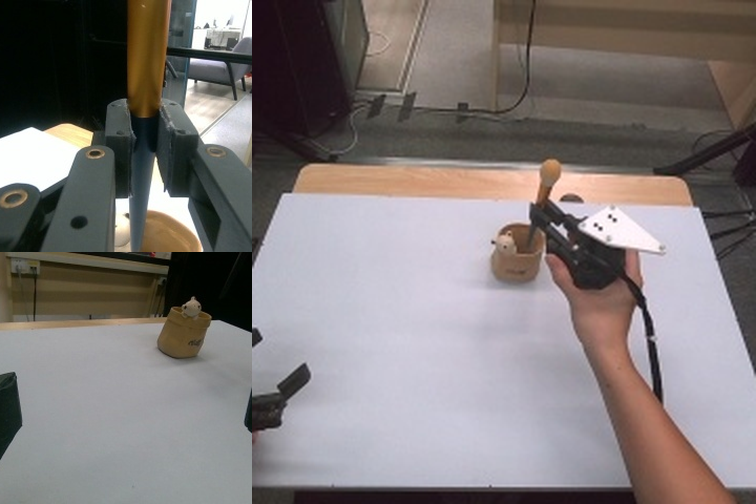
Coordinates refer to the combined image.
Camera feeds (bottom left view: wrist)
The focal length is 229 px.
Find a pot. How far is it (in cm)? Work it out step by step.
Position in the image: (183, 337)
Endpoints: (173, 357), (190, 317)
Span in the image = √((190 - 173)² + (357 - 317)²) = 43 px
True span ≈ 7.5 cm
Distance from the camera = focal length · true span / span in the image = 229 · 7.5 / 43 = 39.9 cm
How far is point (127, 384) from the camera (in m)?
0.31
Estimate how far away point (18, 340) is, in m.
0.38
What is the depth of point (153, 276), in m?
1.95
